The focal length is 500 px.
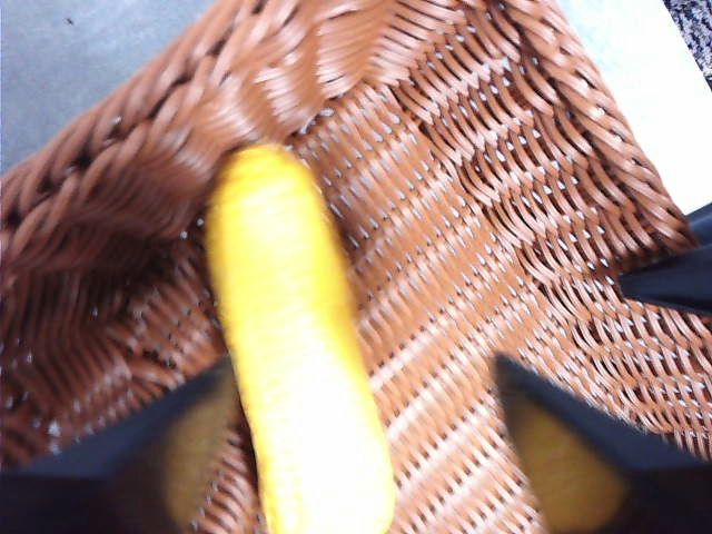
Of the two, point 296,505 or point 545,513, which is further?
point 296,505

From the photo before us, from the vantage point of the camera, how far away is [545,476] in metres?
0.122

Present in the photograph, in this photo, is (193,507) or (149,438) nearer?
(149,438)

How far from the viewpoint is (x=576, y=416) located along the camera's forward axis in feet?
0.360

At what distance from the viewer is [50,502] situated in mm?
79

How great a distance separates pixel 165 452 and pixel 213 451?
0.031 metres

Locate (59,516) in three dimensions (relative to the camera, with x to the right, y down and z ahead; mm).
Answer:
(-48, 40, 80)

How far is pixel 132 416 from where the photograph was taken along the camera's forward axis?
0.338 ft

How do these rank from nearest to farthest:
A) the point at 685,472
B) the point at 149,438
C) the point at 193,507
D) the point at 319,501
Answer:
the point at 685,472 < the point at 149,438 < the point at 193,507 < the point at 319,501

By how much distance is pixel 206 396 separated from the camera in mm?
133

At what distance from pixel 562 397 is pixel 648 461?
2.7 centimetres

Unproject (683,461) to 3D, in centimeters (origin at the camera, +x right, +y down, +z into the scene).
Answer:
(5.0, 3.1, 8.0)

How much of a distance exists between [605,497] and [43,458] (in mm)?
102

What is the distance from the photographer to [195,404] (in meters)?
0.126

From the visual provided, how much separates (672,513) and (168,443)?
0.098 metres

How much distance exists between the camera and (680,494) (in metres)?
0.081

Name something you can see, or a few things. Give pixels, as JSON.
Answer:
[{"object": "yellow lumpy vegetable", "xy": [295, 335]}]

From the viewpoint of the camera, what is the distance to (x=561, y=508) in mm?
116
